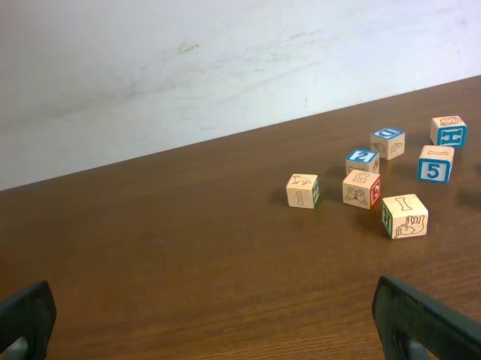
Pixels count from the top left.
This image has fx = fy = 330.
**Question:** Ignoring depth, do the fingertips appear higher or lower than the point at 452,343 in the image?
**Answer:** higher

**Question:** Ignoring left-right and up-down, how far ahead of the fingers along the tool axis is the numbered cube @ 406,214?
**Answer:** 18.4 centimeters

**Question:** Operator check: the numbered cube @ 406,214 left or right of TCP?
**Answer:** right

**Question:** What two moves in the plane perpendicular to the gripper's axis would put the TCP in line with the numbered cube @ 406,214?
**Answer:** 17.6 centimeters to the right / 8.7 centimeters down

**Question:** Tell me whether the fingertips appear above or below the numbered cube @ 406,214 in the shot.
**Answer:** below

